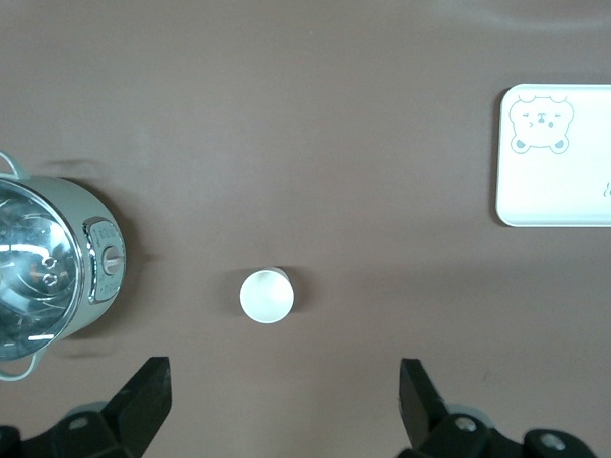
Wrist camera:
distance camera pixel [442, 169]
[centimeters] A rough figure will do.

62 cm

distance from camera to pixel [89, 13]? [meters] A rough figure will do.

0.60 m

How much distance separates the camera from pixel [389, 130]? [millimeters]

615 mm

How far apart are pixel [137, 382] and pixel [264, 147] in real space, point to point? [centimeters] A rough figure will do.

52 cm

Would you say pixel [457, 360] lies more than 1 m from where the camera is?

no

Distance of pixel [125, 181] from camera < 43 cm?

no

